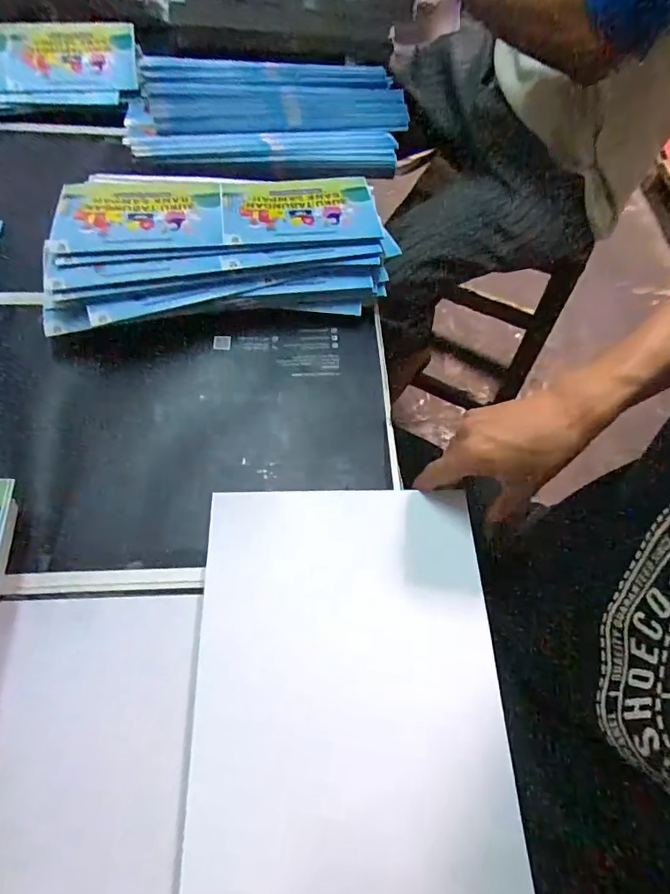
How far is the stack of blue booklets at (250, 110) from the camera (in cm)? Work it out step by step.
Opposite edges: (125, 112), (409, 123)
Real span ≈ 33.7 cm
Apparent span = √((409 - 125)² + (123 - 112)²) = 284 px
Focal length ≈ 480 px
Distance = focal length × real span / apparent span = 480 × 33.7 / 284 = 57.0 cm
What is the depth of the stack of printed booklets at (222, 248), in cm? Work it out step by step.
Opposite edges: (42, 263), (393, 238)
Real span ≈ 35.3 cm
Apparent span = √((393 - 42)² + (263 - 238)²) = 352 px
Distance = focal length × real span / apparent span = 480 × 35.3 / 352 = 48.1 cm
